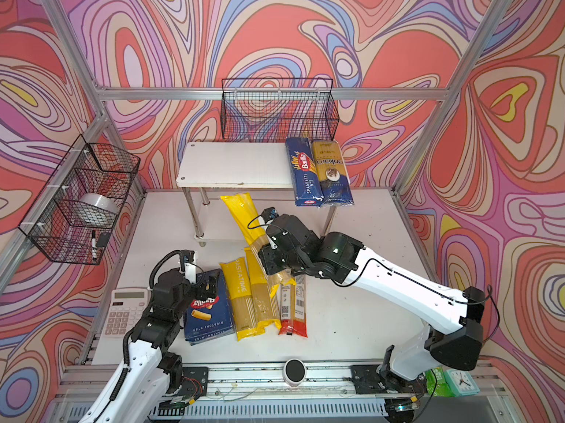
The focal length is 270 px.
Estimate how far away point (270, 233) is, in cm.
51.8
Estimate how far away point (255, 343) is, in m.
0.81
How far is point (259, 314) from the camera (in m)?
0.84
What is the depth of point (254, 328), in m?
0.82
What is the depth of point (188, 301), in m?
0.68
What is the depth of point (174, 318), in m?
0.61
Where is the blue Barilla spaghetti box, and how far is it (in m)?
(308, 193), 0.689 m
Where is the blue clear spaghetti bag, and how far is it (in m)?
(337, 191), 0.707 m
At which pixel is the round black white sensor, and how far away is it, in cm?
(294, 371), 72.2 cm
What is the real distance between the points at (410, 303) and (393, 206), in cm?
85.3
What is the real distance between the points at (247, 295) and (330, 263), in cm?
48.9
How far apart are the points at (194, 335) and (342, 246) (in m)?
0.52
